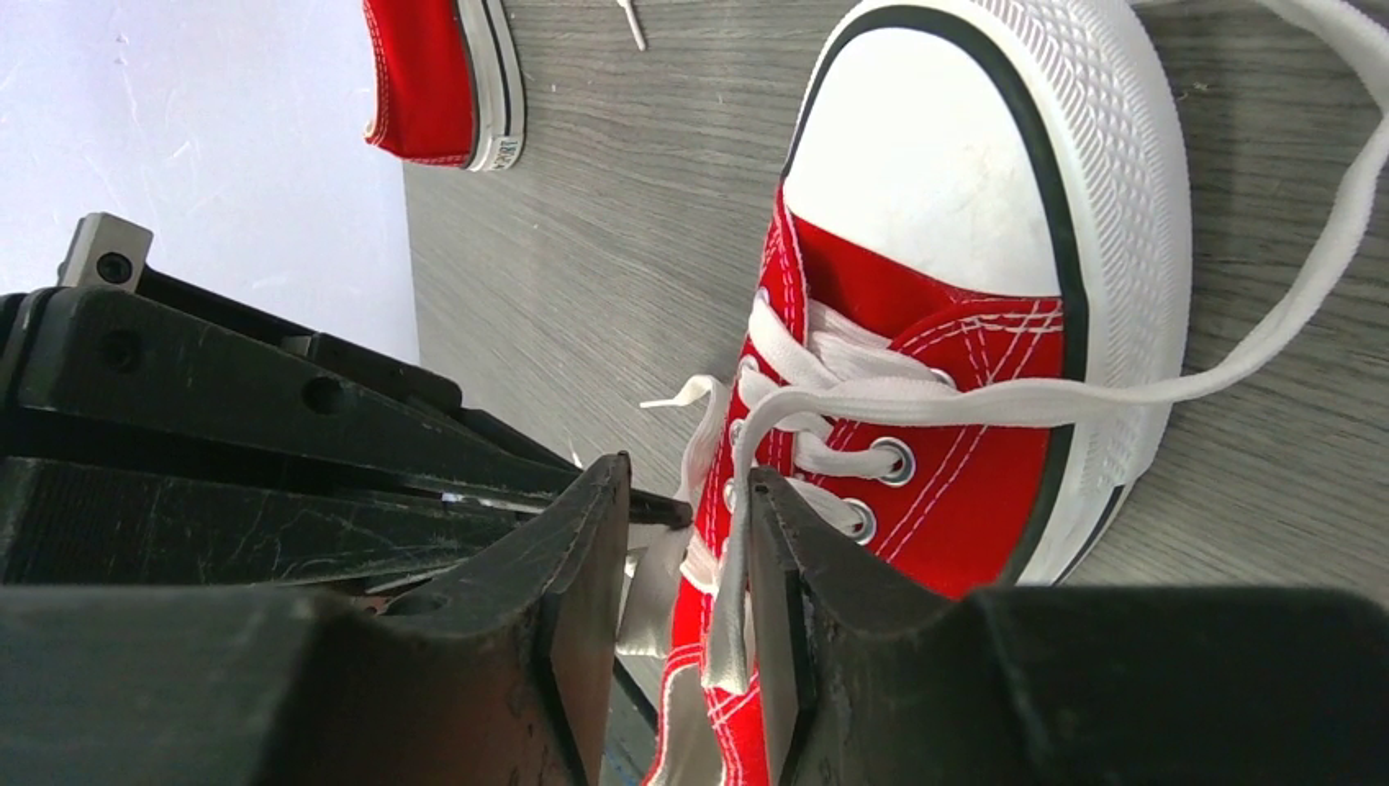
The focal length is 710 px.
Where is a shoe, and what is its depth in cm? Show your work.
Position in the image: (451, 94)
Edges: (377, 85), (521, 85)
Span in pixels = 521 − 377 = 144 px
Physical span ≈ 6.5 cm
Depth = focal length × physical span ÷ span in pixels = 710 × 6.5 ÷ 144 = 32.0 cm
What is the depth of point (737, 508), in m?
0.151
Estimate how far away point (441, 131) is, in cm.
33.5
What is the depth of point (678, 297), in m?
0.273
